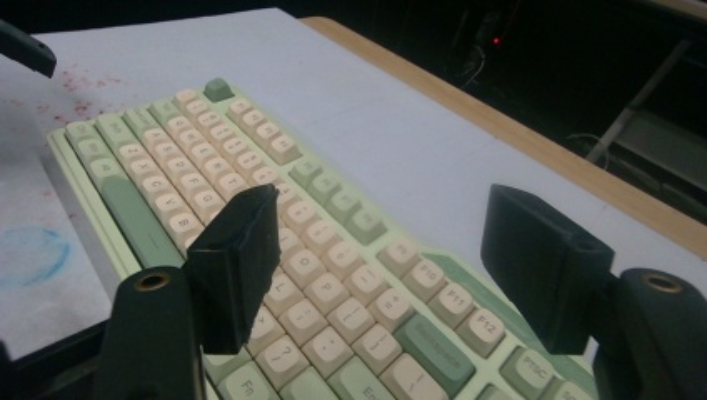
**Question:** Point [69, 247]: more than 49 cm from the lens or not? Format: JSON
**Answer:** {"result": false}

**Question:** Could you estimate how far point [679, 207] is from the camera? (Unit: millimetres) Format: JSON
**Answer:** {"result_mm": 1279}

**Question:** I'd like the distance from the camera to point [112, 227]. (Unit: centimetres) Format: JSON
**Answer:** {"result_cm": 19.9}

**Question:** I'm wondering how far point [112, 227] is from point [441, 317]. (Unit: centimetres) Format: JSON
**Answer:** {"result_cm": 18.5}

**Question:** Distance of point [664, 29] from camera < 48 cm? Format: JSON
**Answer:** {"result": false}

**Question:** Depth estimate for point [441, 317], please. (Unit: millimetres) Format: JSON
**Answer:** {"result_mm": 182}

